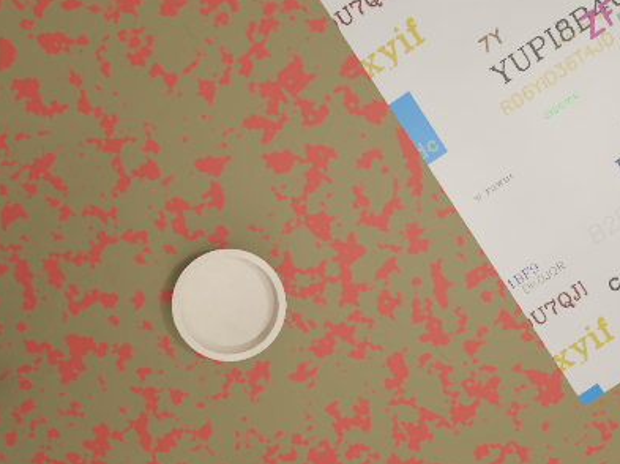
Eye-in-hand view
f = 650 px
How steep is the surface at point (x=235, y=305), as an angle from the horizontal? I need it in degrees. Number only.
0
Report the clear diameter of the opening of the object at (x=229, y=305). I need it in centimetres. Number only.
4.8
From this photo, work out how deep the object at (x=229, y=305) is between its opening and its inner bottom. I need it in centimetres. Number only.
0.8
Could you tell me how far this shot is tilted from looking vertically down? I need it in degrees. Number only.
7
